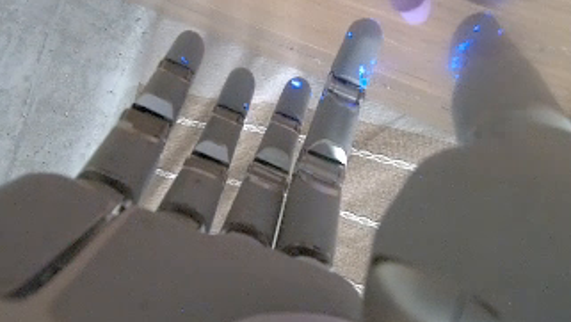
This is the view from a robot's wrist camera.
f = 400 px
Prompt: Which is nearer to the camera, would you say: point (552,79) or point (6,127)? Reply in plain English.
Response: Of point (6,127) and point (552,79), the one nearer the lens is point (552,79).

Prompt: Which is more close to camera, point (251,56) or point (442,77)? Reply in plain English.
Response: Between point (251,56) and point (442,77), the one closer to the camera is point (442,77).

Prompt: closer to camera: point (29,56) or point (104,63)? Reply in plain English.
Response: Measured from the camera, the closer of point (29,56) and point (104,63) is point (29,56).

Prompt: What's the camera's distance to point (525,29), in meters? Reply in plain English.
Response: The camera is separated from point (525,29) by 0.139 metres.

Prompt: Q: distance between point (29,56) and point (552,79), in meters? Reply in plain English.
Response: Measured point to point, point (29,56) and point (552,79) are 0.754 metres apart.

